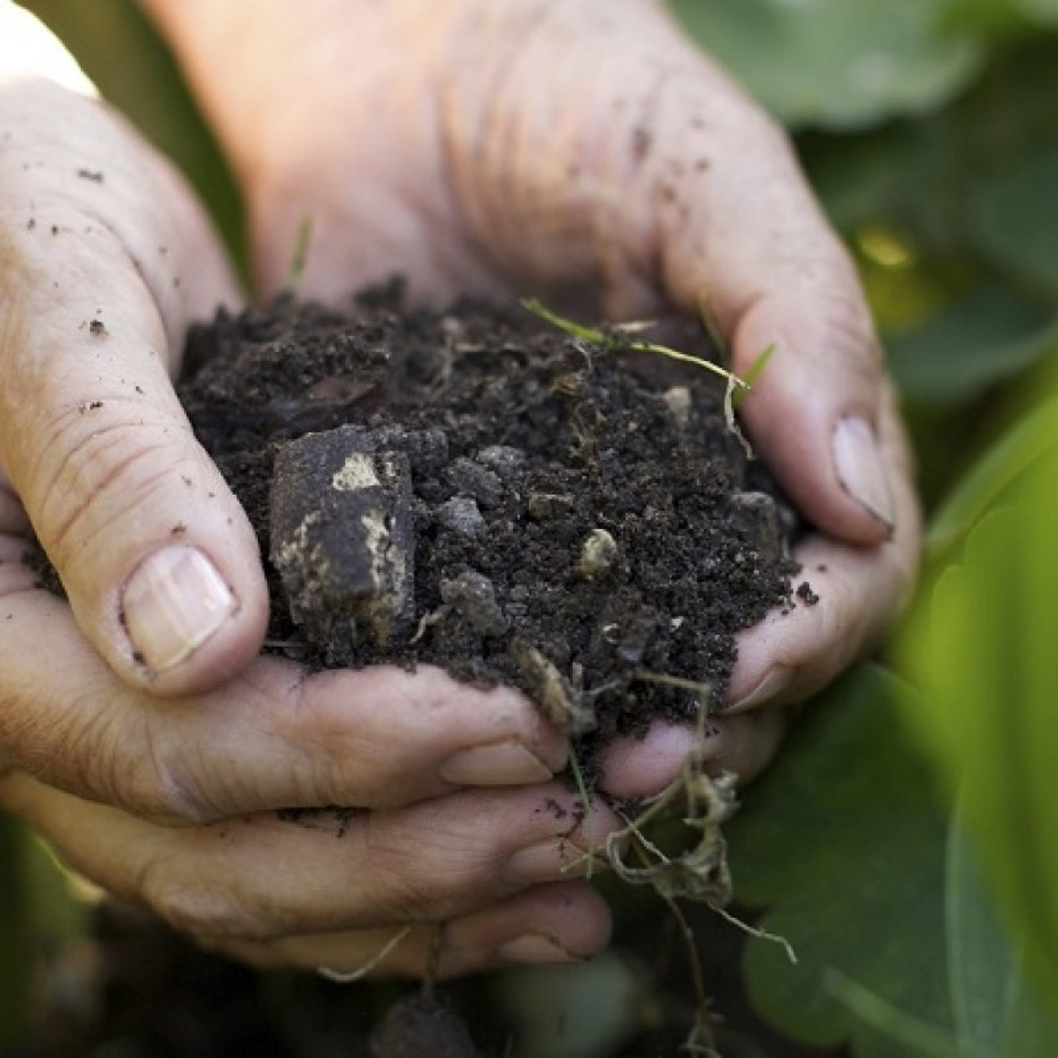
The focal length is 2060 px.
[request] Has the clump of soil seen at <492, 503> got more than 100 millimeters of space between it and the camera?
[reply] Yep.
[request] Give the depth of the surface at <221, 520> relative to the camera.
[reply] Approximately 274 millimeters.
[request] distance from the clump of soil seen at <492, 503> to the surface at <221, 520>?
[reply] approx 41 millimeters
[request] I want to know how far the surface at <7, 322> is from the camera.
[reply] The depth is 292 millimeters.
